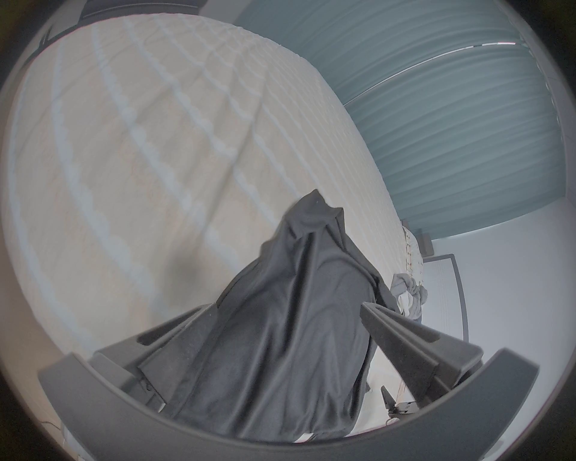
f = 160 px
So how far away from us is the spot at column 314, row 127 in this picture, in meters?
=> approximately 0.375 m
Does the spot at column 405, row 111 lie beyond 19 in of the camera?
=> yes
